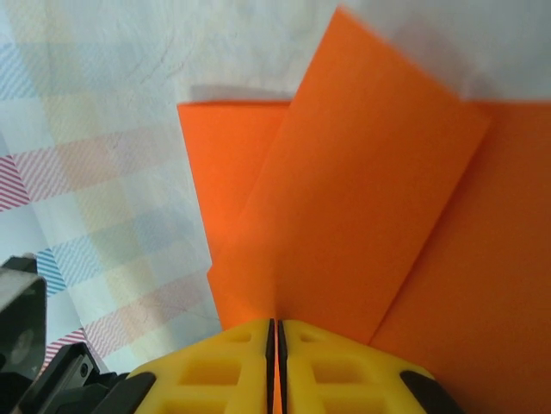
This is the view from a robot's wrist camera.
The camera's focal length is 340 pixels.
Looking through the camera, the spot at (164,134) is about 11.0 centimetres away.
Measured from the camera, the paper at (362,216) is 6.0 centimetres away.
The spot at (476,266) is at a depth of 4.9 centimetres.
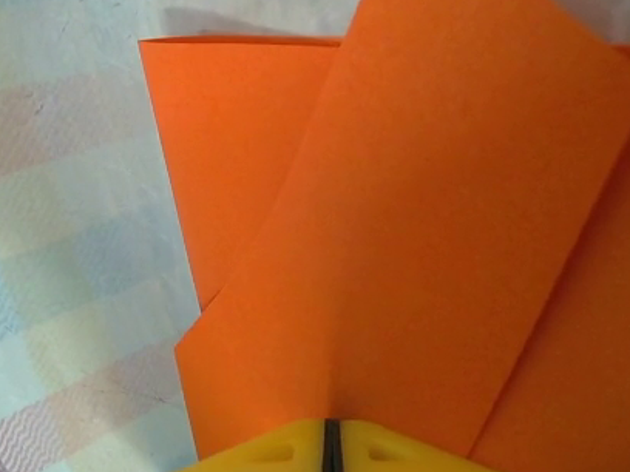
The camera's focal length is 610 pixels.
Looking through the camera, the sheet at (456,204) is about 6.0 centimetres away.
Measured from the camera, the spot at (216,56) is 8.0 centimetres away.
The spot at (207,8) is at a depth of 8.3 centimetres.
